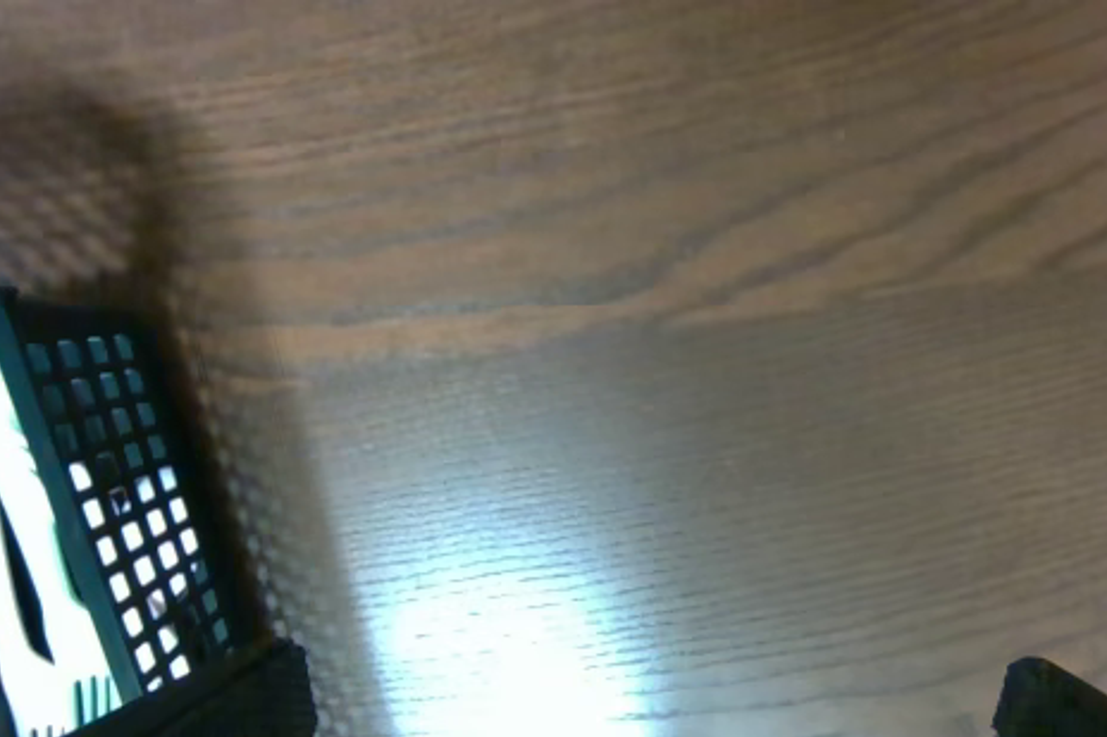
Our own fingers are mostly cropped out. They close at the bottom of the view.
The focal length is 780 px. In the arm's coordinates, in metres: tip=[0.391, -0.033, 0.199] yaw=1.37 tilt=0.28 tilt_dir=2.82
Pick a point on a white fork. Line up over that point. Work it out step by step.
White fork: at (36, 690)
Spot straight below the gripper: (630, 435)
Gap right in the image ≈ -0.238 m
Gap up in the image ≈ -0.104 m
Image right, in the arm's axes = (cos(yaw), sin(yaw)) = (cos(1.37), sin(1.37)) = (0.199, 0.980)
Image up, in the arm's axes = (-sin(yaw), cos(yaw)) = (-0.980, 0.199)
Move = gap right × image right + gap up × image up = -0.238 × (0.199, 0.980) + (-0.104) × (-0.980, 0.199) = (0.055, -0.254) m
Target = tip + move = (0.391, -0.033) + (0.055, -0.254) = (0.446, -0.287) m
Length of the move = √(0.055² + (-0.254)²) = 0.260 m
Lined up before moving (within 0.02 m)? 0.260 ≥ 0.02, so no
